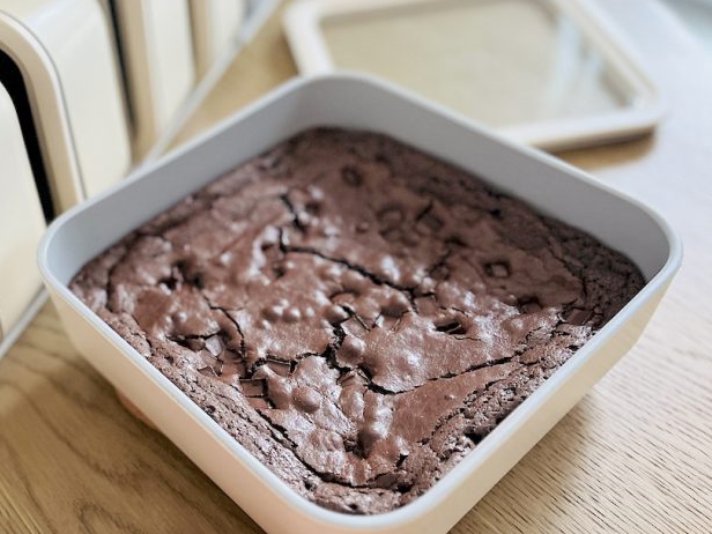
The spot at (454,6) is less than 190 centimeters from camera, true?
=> yes
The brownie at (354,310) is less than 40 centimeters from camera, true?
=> no
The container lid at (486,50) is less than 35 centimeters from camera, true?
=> no
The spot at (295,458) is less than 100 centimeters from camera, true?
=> yes
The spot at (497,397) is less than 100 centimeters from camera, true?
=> yes
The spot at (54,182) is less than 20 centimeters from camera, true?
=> no
